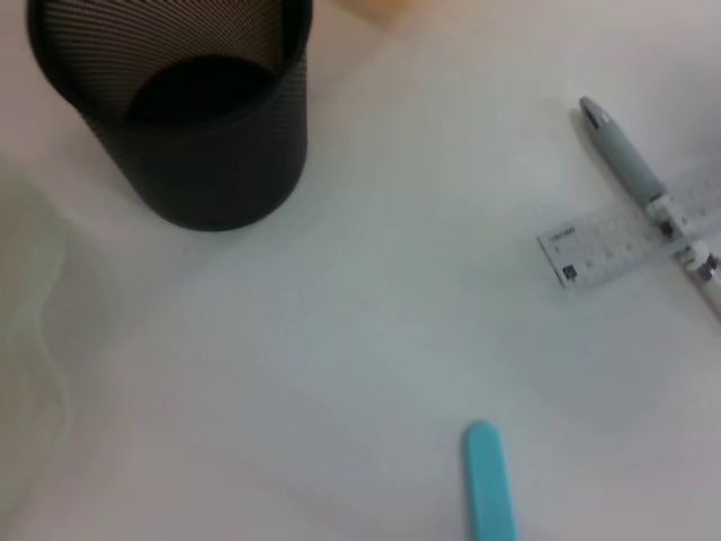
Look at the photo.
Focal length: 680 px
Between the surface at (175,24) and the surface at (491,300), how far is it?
Close to 17.0 cm.
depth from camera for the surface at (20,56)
Depth: 30.7 cm.
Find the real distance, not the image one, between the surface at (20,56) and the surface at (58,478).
It comes to 18.3 cm.
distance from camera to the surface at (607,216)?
It's about 28.8 cm away.
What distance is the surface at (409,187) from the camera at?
30.4 cm from the camera.
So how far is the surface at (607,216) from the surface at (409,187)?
I get 8.4 cm.
